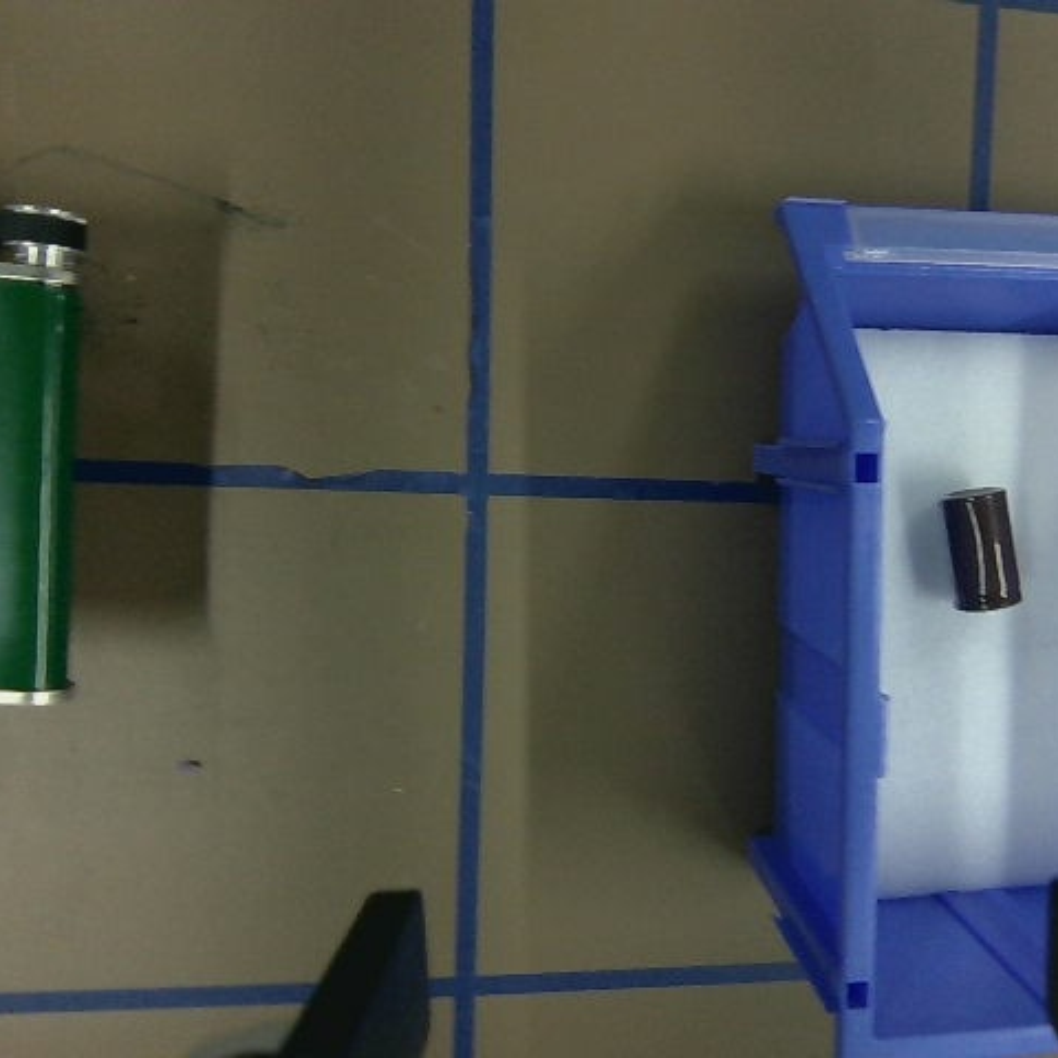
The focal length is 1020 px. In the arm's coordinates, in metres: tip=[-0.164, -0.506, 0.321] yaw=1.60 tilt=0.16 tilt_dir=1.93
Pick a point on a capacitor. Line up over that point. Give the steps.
Capacitor: at (979, 512)
Spot straight below the gripper: (578, 628)
Error right in the image: about 0.176 m
Error up in the image: about 0.051 m
Image right, in the arm's axes = (cos(yaw), sin(yaw)) = (cos(1.60), sin(1.60)) = (-0.029, 1.000)
Image up, in the arm's axes = (-sin(yaw), cos(yaw)) = (-1.000, -0.029)
Move = error right * image right + error up * image up = 0.176 * (-0.029, 1.000) + 0.051 * (-1.000, -0.029) = (-0.056, 0.175) m
New position = tip + move = (-0.164, -0.506) + (-0.056, 0.175) = (-0.220, -0.331) m
Length of the move = sqrt((-0.056)^2 + 0.175^2) = 0.184 m
Lined up to begin with (within 0.02 m)? 0.184 >= 0.02, so no
